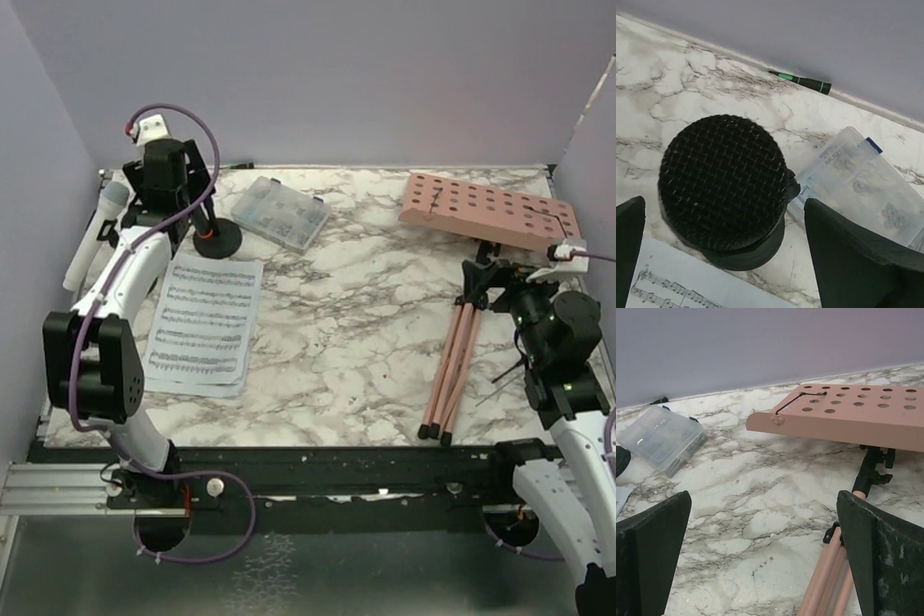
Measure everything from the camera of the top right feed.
How far off is the thin dark pen located at [801, 81] from whoever took this picture? Use centimetres. Tell me briefly.
Depth: 46.1 cm.
At what distance from the camera does the spot at [662, 113] appear? Use centimetres. Tell me briefly.
Depth: 38.7 cm.
Along the viewing direction, how far away is the spot at [784, 129]? Use centimetres. Tell me briefly.
Approximately 42.6 cm.
